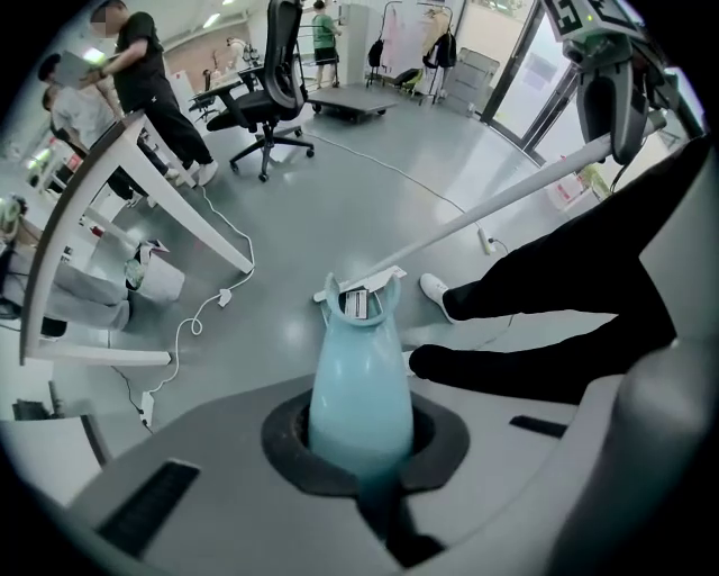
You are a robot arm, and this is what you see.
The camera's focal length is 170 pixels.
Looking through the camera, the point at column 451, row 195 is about 103.7 centimeters away.
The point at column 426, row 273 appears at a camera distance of 81.4 centimeters.
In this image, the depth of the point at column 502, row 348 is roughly 73.7 centimeters.
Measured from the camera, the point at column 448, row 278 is 83.9 centimeters away.
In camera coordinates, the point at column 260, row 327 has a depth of 70.2 centimeters.
